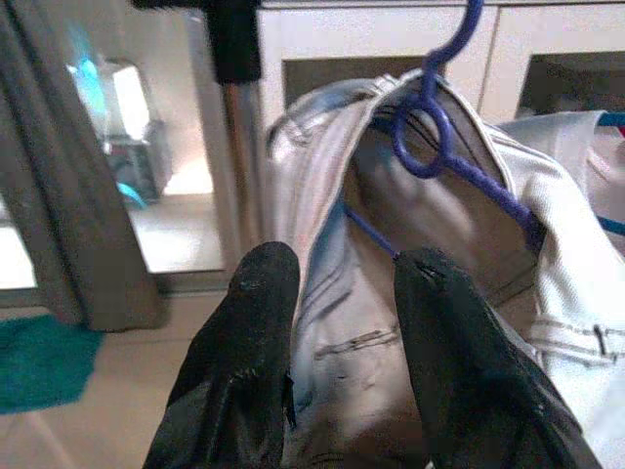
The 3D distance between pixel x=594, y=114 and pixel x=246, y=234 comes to 22.8 cm.
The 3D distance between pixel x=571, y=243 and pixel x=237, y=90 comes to 14.3 cm.
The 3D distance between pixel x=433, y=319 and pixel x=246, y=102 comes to 13.5 cm.
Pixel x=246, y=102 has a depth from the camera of 17.3 cm.
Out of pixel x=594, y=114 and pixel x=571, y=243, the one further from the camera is pixel x=594, y=114.
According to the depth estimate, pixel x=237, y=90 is 16.9 cm from the camera.
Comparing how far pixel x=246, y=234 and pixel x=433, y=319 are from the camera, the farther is pixel x=246, y=234.
